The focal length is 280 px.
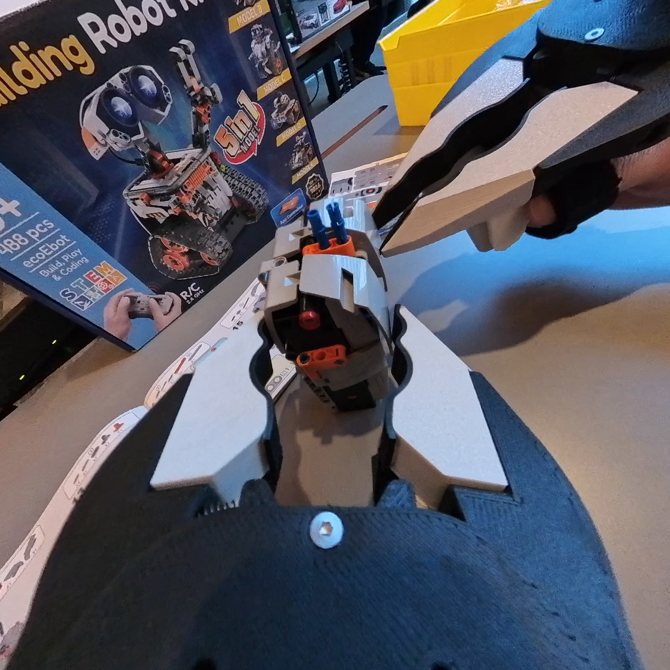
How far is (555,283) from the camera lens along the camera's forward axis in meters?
0.203

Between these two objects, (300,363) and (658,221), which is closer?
(300,363)

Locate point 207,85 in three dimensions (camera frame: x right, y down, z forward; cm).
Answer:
(-11.1, -21.7, 24.5)

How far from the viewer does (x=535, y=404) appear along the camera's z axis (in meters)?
0.162

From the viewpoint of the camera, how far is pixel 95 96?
0.672ft

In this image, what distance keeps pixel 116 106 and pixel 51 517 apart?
1.021 ft

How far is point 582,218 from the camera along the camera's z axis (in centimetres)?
13.1

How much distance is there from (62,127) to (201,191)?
100 mm

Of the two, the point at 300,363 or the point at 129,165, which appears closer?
the point at 300,363

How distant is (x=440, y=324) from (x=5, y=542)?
1.247ft

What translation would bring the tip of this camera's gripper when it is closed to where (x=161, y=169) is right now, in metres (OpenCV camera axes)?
(-0.154, -0.133, 0.097)

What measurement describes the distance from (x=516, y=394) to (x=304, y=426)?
0.451 feet

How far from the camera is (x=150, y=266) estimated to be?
0.281 metres

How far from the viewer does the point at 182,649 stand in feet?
0.126

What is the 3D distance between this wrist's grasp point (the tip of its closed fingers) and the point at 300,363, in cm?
4.2

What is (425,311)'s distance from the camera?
22.4cm

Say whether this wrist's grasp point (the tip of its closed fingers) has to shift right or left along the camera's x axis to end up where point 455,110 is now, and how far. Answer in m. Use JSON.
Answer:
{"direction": "right", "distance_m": 0.059}

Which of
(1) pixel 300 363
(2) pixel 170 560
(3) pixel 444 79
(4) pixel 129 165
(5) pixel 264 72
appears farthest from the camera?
(3) pixel 444 79

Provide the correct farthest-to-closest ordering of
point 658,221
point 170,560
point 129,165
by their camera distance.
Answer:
point 129,165 > point 658,221 > point 170,560

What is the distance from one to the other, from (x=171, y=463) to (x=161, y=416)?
0.056 feet

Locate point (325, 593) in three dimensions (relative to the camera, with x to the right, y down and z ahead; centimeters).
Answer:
(-0.1, 4.0, 4.3)

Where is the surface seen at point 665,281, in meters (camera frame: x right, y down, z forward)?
(0.211, -0.034, 0.180)

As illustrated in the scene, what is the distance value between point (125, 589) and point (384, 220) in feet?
0.508

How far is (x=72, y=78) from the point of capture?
19.4 centimetres

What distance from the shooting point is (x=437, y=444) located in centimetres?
6.9

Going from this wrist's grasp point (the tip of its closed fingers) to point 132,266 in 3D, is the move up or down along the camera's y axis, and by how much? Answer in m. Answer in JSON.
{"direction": "up", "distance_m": 0.052}
